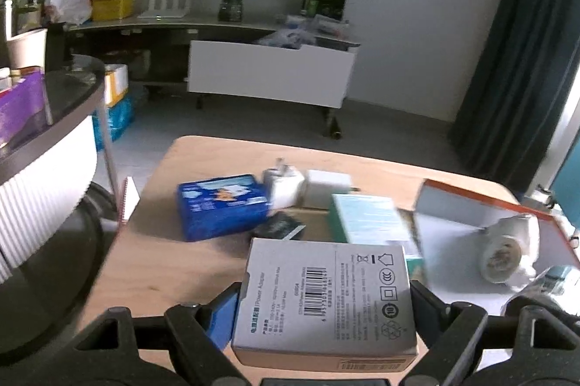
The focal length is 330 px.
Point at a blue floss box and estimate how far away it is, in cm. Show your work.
Location: (222, 205)
Endpoints: (179, 213), (268, 200)
Apparent size = √((268 - 179)² + (213 - 200)²) = 90 px
Actual size ≈ 8.6 cm
Distance from the camera = focal length × actual size / apparent size = 330 × 8.6 / 90 = 31.5 cm
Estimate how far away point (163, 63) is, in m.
1.253
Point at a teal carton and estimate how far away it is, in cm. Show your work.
Location: (358, 219)
Endpoints: (330, 205), (415, 244)
Apparent size = √((415 - 330)² + (244 - 205)²) = 94 px
Actual size ≈ 9.6 cm
Distance from the camera = focal length × actual size / apparent size = 330 × 9.6 / 94 = 33.7 cm
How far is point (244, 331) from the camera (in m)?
0.113
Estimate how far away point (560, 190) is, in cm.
129.9
